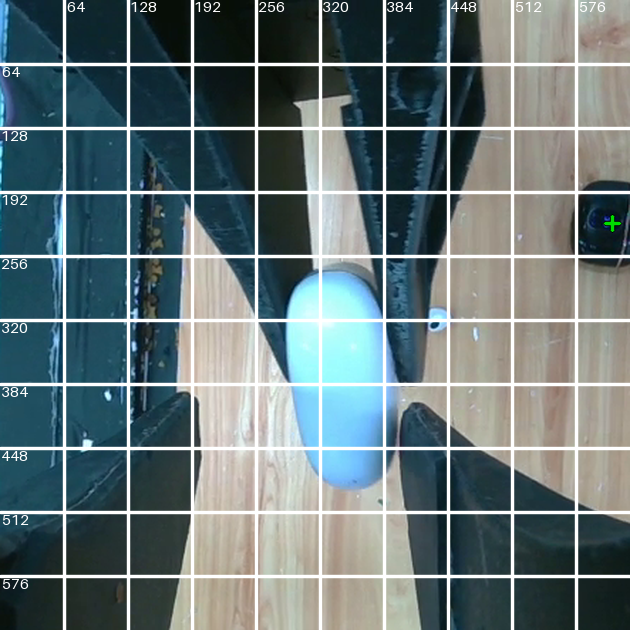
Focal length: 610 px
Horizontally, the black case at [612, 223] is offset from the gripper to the right.
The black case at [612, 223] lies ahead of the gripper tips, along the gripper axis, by 21 cm.
